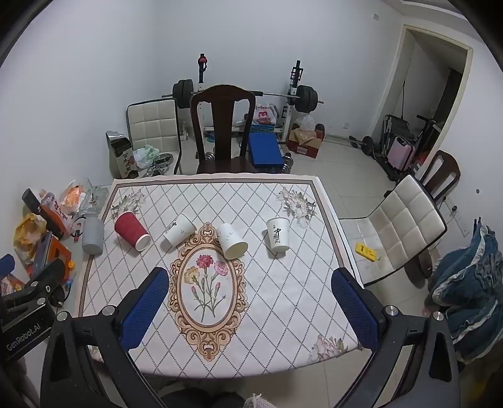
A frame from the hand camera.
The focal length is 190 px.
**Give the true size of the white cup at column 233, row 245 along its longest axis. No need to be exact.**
11 centimeters

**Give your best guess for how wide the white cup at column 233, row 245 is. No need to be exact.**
6 centimeters

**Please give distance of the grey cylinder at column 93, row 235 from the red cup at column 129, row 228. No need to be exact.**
15 centimeters

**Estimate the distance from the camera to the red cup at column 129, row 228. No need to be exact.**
50 centimeters

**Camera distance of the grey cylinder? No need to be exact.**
47 centimeters

